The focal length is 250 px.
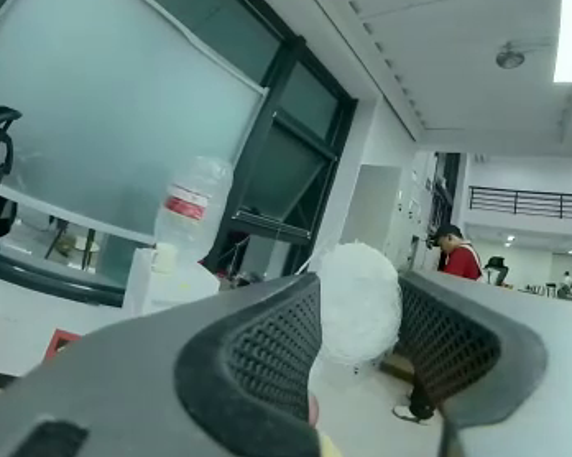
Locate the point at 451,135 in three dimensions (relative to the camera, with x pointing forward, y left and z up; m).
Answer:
(2.602, -2.146, 1.139)

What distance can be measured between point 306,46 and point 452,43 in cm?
126.8

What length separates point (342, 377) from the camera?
189.8cm

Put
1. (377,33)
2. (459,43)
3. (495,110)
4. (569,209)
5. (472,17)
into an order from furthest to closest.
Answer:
1. (569,209)
2. (495,110)
3. (377,33)
4. (459,43)
5. (472,17)

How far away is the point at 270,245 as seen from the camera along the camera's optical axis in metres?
2.675

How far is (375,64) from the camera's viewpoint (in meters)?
1.855

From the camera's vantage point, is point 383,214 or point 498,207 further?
point 498,207

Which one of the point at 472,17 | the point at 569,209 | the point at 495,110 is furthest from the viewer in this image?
the point at 569,209

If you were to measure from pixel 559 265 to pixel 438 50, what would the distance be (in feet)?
24.679

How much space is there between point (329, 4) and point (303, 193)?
5.547 ft

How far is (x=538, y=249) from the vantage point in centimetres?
503.4

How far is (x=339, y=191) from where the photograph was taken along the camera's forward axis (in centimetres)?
222.4

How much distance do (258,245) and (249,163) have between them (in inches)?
46.21

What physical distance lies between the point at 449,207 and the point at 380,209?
5.532m

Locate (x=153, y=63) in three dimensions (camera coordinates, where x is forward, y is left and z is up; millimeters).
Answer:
(1175, 802, 853)

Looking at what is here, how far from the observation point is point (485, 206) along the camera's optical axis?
574.8 cm

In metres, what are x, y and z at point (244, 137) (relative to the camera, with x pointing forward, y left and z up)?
(1.696, 0.314, 0.623)

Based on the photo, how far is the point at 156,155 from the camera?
1381mm

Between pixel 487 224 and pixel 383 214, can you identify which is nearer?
pixel 383 214

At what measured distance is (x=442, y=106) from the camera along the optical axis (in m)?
2.176

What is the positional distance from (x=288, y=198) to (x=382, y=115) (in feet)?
4.242

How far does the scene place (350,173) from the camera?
2.176m

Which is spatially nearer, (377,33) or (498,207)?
(377,33)
